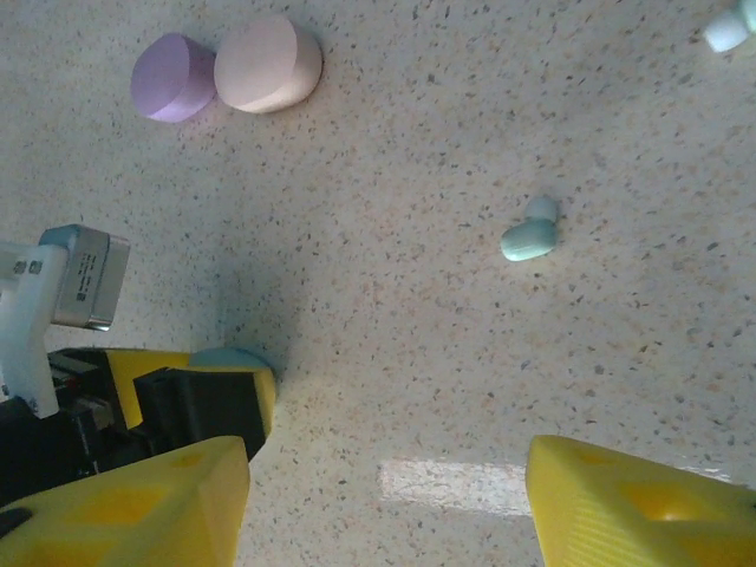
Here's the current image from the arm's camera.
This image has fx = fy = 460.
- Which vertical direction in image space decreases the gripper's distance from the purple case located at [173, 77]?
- Up
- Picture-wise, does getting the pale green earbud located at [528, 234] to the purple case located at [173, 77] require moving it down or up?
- Up
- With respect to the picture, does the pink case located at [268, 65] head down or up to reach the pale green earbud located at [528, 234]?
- Down
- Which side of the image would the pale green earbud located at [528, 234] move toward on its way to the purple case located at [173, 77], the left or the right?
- Left
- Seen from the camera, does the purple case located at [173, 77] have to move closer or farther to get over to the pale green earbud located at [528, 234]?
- Closer
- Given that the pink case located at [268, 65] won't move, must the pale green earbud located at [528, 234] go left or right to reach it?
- Left
